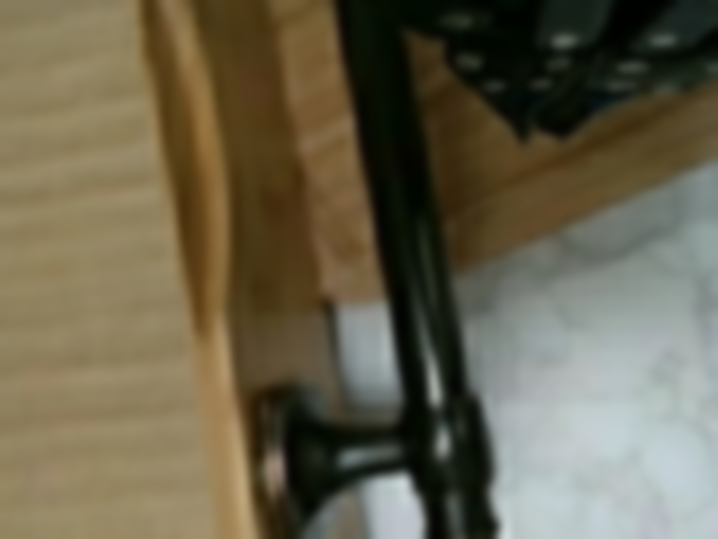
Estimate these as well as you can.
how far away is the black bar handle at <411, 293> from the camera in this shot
0.213 meters.

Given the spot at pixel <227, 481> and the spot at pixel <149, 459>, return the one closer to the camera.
The spot at pixel <227, 481> is the nearer one.

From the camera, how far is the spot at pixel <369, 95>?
It's about 0.217 meters away.

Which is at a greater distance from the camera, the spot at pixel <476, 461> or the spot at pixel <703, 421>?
The spot at pixel <703, 421>, by depth.

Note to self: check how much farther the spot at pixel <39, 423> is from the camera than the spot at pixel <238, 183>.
By about 0.094 meters.

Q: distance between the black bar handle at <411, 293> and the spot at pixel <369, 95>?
Roughly 0.063 meters.

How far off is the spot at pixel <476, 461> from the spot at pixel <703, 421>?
roughly 0.108 meters

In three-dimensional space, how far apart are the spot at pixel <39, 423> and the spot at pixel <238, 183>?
Looks like 0.170 meters.

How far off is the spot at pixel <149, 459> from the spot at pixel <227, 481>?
It's about 0.126 meters.

